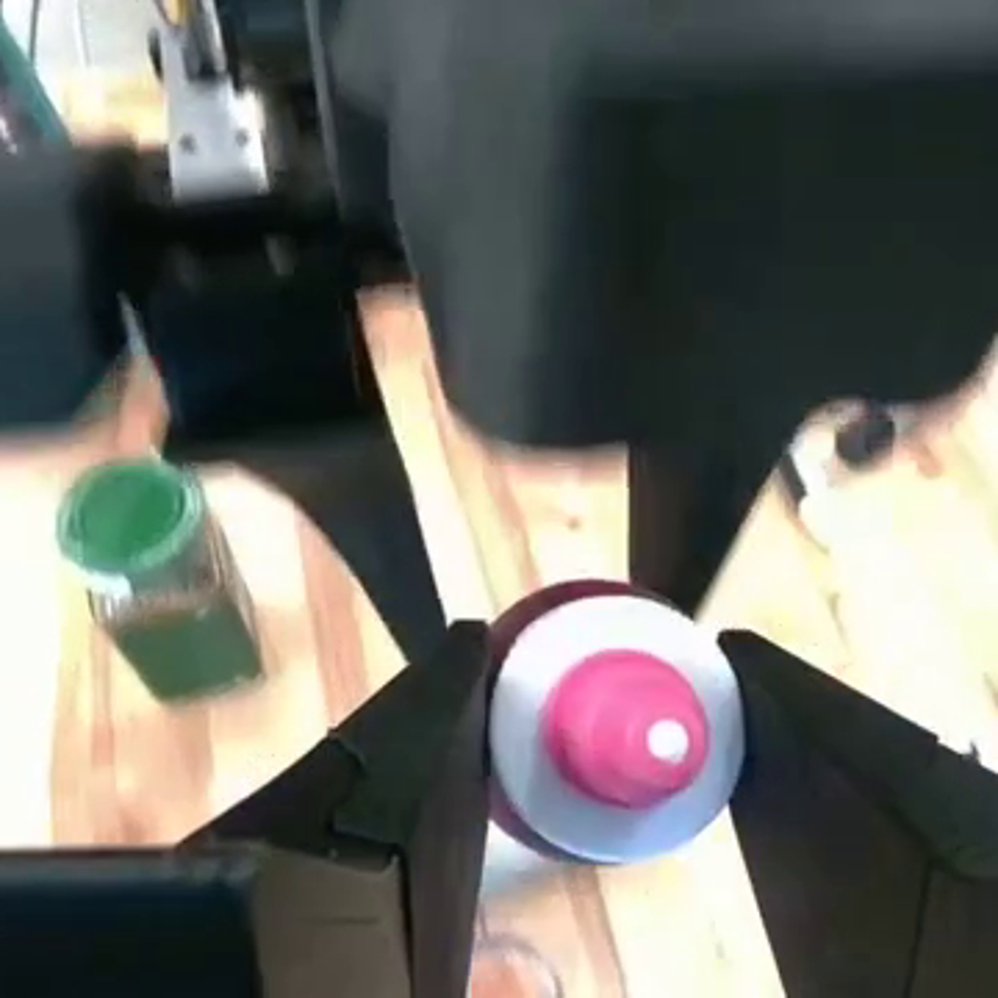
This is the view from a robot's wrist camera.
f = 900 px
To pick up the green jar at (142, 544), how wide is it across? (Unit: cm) 4.3 cm.
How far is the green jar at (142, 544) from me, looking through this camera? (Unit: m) 0.272 m.
